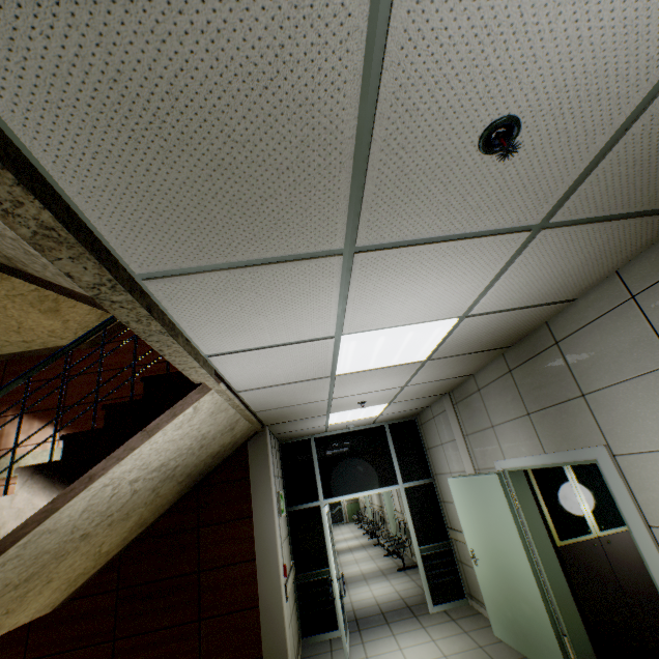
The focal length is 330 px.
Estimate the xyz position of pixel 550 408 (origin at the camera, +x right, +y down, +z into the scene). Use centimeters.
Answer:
(214, 77, 321)

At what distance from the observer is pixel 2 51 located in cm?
74

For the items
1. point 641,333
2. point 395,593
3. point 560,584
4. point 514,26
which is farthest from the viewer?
point 395,593

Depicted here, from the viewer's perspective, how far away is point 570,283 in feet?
7.86

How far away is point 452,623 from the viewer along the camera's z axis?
5.24 m

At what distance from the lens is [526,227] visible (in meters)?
1.71

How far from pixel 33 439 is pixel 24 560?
311 cm

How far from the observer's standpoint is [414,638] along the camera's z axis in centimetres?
499

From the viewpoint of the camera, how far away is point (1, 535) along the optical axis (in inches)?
85.0

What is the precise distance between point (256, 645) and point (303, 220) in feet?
16.7

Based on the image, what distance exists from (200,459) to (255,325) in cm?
263

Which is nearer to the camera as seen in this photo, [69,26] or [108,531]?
[69,26]

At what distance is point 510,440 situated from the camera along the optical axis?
3.94 m

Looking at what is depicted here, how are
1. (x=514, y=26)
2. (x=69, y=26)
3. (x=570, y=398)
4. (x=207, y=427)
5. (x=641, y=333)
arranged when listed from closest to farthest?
(x=69, y=26)
(x=514, y=26)
(x=641, y=333)
(x=570, y=398)
(x=207, y=427)

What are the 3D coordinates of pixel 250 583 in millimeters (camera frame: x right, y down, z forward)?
(-1018, 3268, 4266)

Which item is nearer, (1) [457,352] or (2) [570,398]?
(2) [570,398]

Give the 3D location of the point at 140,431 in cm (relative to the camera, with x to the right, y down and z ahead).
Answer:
(-140, 75, 246)

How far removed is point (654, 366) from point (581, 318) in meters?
0.61

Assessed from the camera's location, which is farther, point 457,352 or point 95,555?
point 95,555

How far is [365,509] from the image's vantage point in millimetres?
17607

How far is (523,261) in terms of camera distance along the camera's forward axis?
1990 millimetres

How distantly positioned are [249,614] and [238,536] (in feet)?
2.85

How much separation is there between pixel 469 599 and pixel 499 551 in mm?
2378
